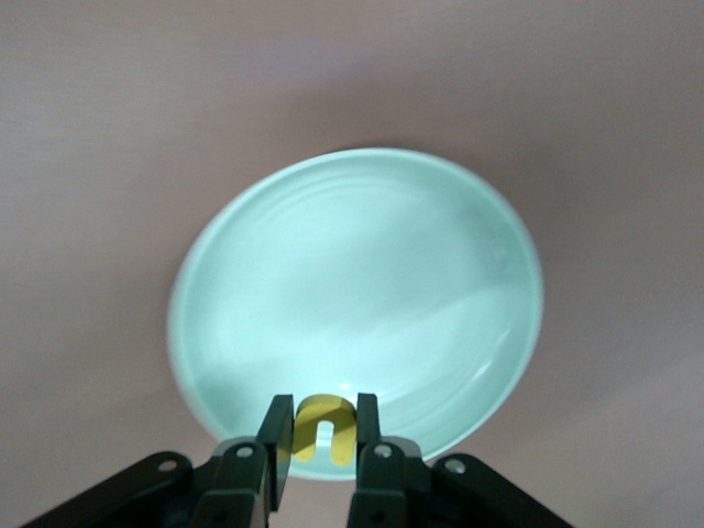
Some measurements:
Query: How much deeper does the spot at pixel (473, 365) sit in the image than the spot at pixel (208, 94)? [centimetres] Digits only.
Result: 6.8
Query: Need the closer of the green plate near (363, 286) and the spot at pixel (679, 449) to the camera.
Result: green plate near (363, 286)
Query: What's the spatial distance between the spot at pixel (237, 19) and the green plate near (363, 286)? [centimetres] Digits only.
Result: 14.4
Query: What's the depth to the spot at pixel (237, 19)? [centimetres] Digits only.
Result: 18.7
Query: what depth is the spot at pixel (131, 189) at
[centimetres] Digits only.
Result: 20.5
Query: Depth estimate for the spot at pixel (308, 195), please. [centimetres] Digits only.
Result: 21.3
